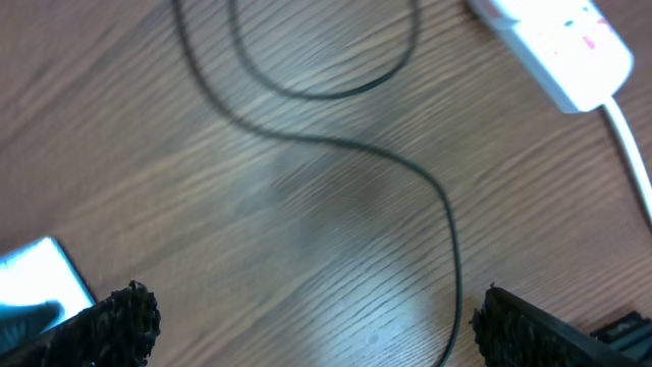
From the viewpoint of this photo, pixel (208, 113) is 29.8 cm away.
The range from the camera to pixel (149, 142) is 30.0 cm.
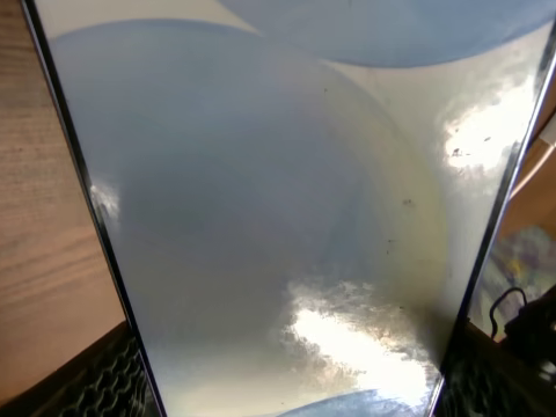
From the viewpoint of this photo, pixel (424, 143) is 6.5 cm away.
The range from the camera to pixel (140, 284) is 8.0 cm.
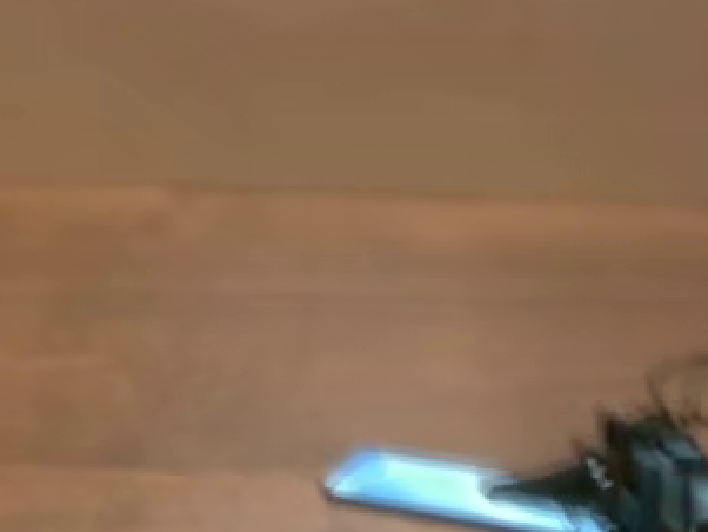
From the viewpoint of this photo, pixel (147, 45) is 76.2 cm away.
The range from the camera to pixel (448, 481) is 47.5 cm.
